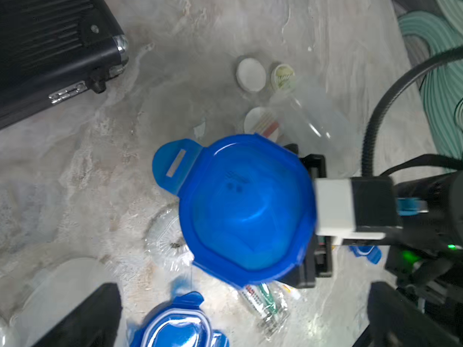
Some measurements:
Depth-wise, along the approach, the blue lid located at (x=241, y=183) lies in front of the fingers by 7 cm.
